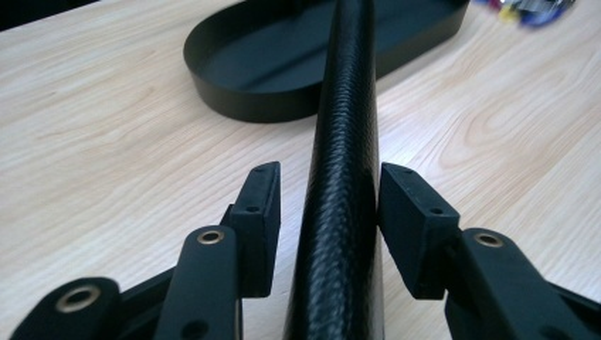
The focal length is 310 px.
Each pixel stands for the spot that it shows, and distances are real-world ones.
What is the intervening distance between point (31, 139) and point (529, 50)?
436 mm

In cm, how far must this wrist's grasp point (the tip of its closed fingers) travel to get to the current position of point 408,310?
8.6

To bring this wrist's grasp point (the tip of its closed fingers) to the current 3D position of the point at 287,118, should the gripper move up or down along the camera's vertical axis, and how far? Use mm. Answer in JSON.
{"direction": "up", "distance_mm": 48}

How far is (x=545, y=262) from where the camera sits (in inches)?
6.42

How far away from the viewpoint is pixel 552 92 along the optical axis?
24.3cm

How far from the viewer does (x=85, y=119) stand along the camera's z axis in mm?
257

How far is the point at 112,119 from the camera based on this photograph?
25.5 cm

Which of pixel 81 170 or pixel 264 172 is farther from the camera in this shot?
pixel 81 170

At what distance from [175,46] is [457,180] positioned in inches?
11.72

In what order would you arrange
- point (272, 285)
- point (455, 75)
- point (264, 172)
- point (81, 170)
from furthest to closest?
point (455, 75) > point (81, 170) > point (272, 285) > point (264, 172)

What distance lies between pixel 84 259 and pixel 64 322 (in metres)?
0.16

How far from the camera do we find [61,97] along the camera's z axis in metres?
0.28

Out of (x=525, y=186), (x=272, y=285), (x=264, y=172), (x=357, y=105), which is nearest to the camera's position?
(x=264, y=172)

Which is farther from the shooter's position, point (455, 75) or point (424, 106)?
point (455, 75)

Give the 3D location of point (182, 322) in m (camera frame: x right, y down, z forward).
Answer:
(-0.019, 0.024, 0.048)

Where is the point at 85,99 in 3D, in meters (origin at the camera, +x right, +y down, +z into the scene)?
(-0.192, -0.063, 0.273)

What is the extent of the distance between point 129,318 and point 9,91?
1.135ft

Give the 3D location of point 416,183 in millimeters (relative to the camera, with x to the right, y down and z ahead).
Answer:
(32, 4, 87)

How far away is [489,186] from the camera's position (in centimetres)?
19.5

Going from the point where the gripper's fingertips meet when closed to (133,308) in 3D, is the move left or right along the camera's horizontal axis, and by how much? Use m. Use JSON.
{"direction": "left", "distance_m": 0.043}

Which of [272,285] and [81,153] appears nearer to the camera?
[272,285]

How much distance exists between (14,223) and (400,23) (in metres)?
0.37

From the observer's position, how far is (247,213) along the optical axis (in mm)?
76

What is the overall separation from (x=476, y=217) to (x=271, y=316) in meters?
0.13

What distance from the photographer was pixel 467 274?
63 millimetres

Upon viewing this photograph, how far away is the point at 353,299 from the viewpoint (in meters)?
0.07

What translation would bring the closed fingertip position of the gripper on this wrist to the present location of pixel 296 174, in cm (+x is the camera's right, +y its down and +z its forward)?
(-1.2, -0.4, 9.6)
